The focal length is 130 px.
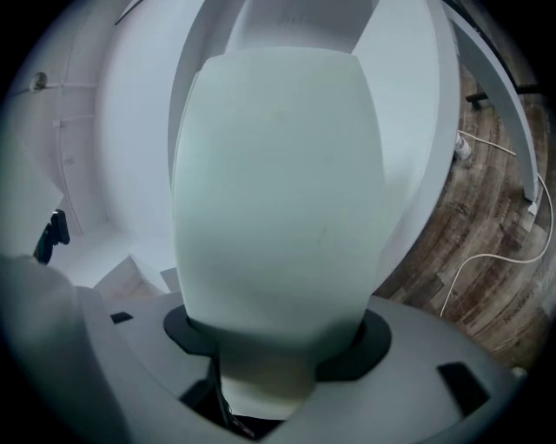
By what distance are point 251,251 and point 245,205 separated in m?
0.017

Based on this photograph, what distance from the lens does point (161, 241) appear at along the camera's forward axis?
0.881 meters

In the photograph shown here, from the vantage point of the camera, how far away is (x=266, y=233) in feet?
0.152

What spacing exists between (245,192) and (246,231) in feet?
0.047

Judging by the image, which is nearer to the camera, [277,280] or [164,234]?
[277,280]

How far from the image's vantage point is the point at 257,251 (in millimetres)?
47

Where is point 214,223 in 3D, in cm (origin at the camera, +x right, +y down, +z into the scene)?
(-2.4, 0.1, 4.7)

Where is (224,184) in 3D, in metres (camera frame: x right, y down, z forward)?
(-0.020, -0.013, 0.045)

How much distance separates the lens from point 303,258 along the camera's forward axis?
0.047m

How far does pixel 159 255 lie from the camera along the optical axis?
80.6 cm

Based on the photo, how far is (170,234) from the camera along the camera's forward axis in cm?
92.5

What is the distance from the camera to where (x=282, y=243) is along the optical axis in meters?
0.047

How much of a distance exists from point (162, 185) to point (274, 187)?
1059 mm

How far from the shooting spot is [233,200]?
46 mm

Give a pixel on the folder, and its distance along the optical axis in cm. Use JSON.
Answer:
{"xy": [279, 191], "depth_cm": 4.5}

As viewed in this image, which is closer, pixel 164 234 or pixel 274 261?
pixel 274 261

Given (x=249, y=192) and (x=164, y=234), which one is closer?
(x=249, y=192)
